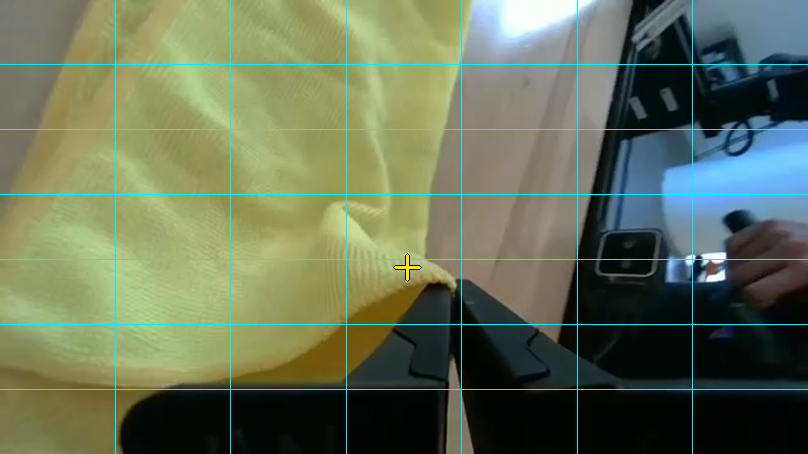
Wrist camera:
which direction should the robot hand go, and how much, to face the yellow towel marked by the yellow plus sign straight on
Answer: Left by 1.0 cm, up by 1.1 cm
